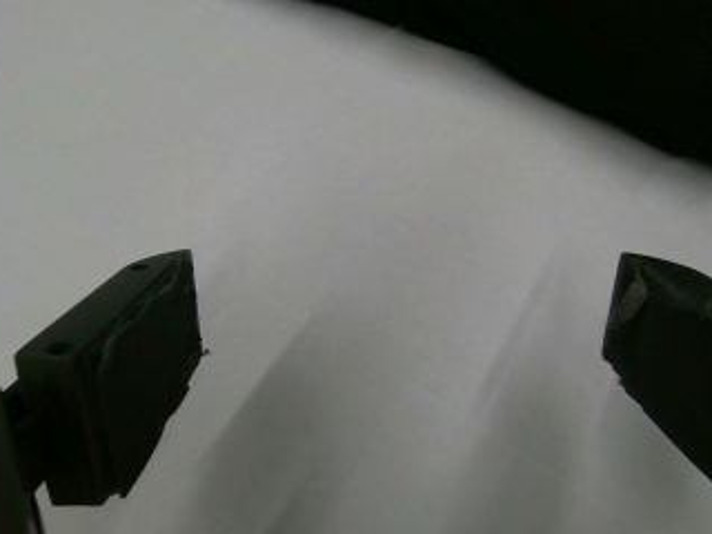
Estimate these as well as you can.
Prompt: what is the distance from camera to the surface at 345,250 minus the distance to the surface at 419,448
[A] 28 millimetres [B] 39 millimetres
Response: [A] 28 millimetres

Prompt: Please verify whether the lens is less than 200 millimetres from the surface at 599,216.
[A] No [B] Yes
Response: [B] Yes

Prompt: how far is the surface at 599,216 from the surface at 419,448 in real life
[A] 89 millimetres [B] 45 millimetres
Response: [A] 89 millimetres

